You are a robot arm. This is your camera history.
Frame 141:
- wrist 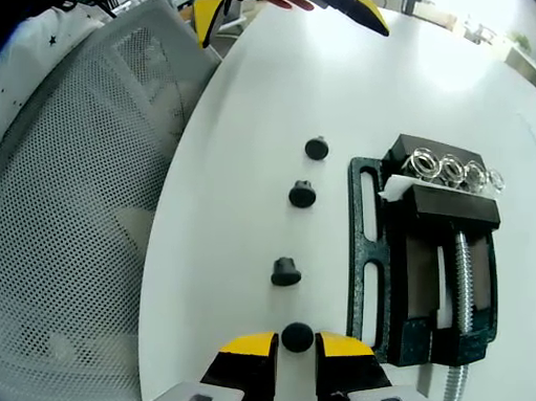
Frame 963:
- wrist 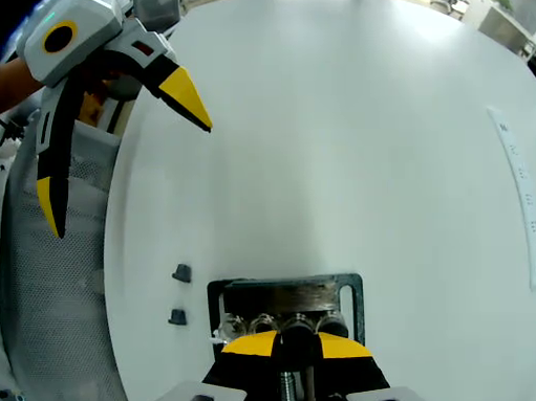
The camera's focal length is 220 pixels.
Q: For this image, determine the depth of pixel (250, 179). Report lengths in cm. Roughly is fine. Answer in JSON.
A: {"estimate_cm": 22}
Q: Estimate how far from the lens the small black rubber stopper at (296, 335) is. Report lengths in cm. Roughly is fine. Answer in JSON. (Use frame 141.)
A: {"estimate_cm": 11}
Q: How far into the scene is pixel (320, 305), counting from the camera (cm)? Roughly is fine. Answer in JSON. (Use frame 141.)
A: {"estimate_cm": 13}
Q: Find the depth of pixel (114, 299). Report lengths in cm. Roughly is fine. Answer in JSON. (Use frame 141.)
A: {"estimate_cm": 15}
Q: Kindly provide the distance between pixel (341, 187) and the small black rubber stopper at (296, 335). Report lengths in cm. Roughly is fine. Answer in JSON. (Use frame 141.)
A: {"estimate_cm": 11}
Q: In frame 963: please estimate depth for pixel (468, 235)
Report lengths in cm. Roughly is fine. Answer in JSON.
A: {"estimate_cm": 16}
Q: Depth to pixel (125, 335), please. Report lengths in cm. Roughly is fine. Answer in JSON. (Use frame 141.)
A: {"estimate_cm": 14}
